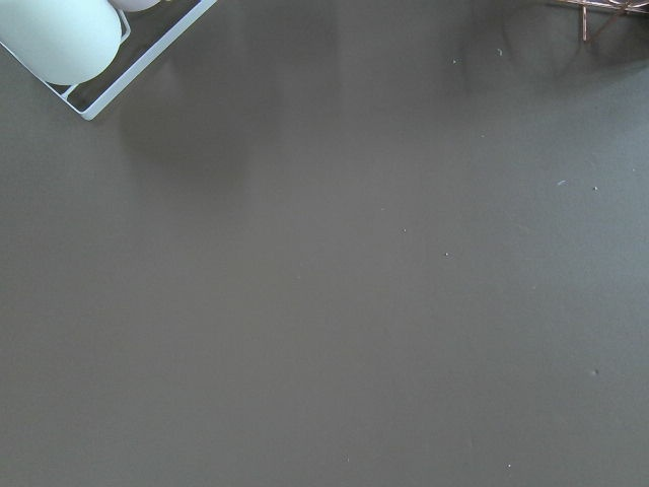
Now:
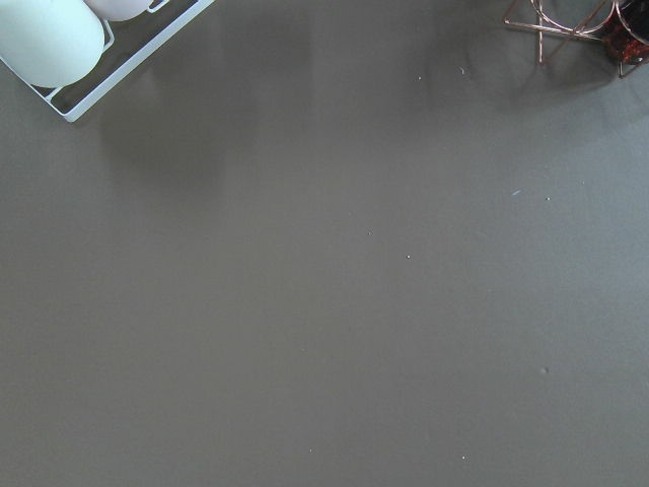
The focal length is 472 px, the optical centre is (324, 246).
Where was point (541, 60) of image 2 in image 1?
[585, 38]
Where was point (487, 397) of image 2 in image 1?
[533, 402]
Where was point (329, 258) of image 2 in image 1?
[362, 257]
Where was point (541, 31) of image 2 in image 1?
[584, 7]
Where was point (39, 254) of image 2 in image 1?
[61, 259]
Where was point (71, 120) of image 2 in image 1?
[89, 118]
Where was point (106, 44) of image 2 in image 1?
[123, 35]
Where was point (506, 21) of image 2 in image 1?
out of view
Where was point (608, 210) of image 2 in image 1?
out of view
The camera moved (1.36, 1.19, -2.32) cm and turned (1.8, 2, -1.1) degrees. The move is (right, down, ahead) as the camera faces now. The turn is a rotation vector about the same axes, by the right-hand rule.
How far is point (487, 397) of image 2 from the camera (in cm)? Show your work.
Same point in image 1: (533, 402)
Lens distortion: small
Corrected for the turn = (533, 402) rotated by (-1.8, -2, 1.1) degrees = (513, 420)
Parallax in x = 513 − 487 = 26 px
Pixels from centre = 513 − 324 = 189 px
Depth = (focal length × move right − pixels from centre × move ahead) / parallax = (472 × 1.36 − 189 × (-2.32)) / 26 = (641.92 − (-438.48)) / 26 = 1080.4 / 26 = 41.6 cm
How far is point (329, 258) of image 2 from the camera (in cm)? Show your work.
Same point in image 1: (362, 257)
Lens distortion: small
Corrected for the turn = (362, 257) rotated by (-1.8, -2, 1.1) degrees = (345, 272)
Parallax in x = 345 − 329 = 16 px
Pixels from centre = 345 − 324 = 21 px
Depth = (focal length × move right − pixels from centre × move ahead) / parallax = (472 × 1.36 − 21 × (-2.32)) / 16 = (641.92 − (-48.72)) / 16 = 690.64 / 16 = 43.2 cm
